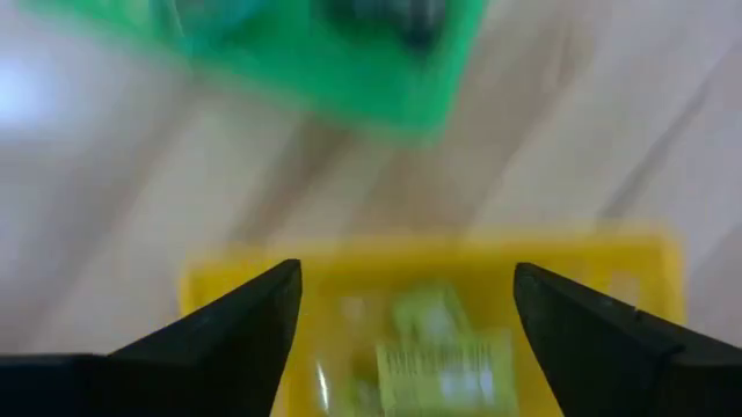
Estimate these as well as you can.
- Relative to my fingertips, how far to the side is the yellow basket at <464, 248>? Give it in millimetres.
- right 29 mm
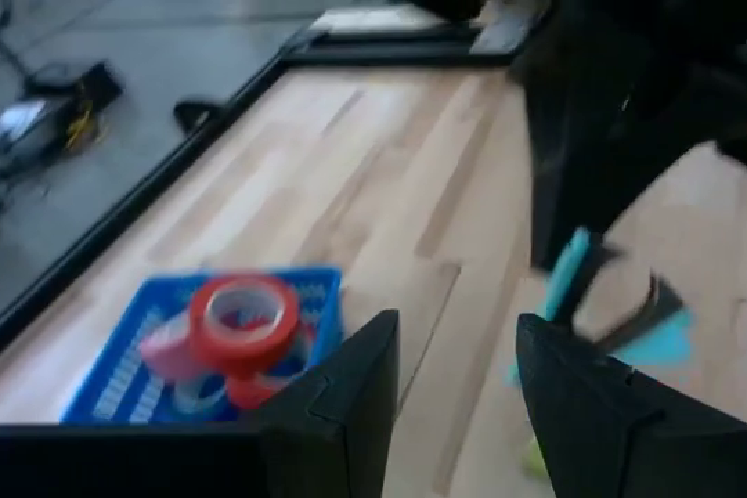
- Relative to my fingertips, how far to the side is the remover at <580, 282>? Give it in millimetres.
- right 39 mm
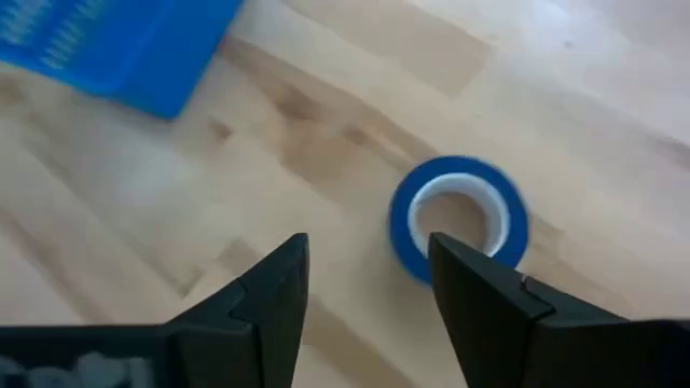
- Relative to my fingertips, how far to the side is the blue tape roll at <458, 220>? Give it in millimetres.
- right 50 mm
